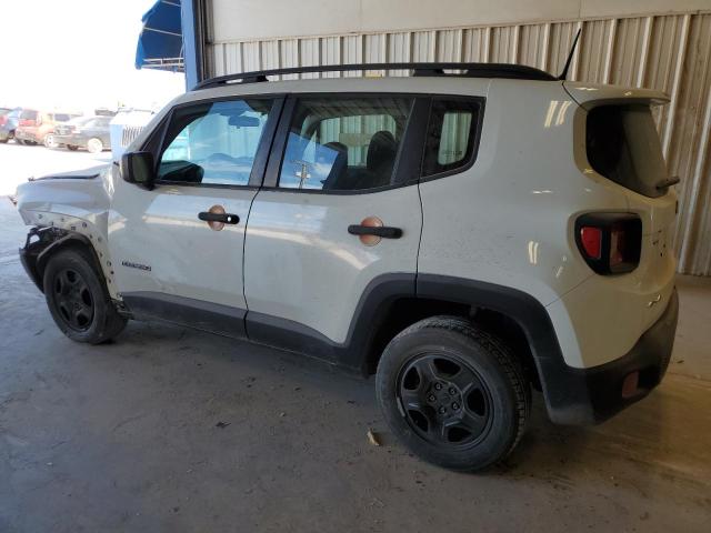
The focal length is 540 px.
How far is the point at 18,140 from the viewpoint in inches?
945

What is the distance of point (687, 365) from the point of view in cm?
383

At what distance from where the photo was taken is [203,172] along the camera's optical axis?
3.24 metres

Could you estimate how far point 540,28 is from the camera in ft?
19.6

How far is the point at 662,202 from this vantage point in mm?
2479

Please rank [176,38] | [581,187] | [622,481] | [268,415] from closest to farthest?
[581,187], [622,481], [268,415], [176,38]

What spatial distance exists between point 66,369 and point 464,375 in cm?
277

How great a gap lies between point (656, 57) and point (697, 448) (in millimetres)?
4370

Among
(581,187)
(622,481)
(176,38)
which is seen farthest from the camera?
(176,38)

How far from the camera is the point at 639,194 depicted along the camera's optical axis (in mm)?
2312

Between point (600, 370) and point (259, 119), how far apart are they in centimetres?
220

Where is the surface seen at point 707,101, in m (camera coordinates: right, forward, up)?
(3.61, 5.50, 1.69)

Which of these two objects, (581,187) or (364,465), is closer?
(581,187)

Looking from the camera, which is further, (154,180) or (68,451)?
(154,180)

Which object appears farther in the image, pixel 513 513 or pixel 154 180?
pixel 154 180

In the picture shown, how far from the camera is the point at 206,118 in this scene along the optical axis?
332 centimetres

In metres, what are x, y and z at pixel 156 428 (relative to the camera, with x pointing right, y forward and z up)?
(-1.11, 2.97, -0.90)

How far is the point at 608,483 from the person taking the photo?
8.42ft

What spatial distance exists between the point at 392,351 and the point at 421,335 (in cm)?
19

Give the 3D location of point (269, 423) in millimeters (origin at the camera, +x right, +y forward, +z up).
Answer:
(-491, 3057, -896)

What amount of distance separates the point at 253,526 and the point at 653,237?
2131 mm

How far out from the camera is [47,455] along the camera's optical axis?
2.72m

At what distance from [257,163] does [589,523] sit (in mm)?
2402
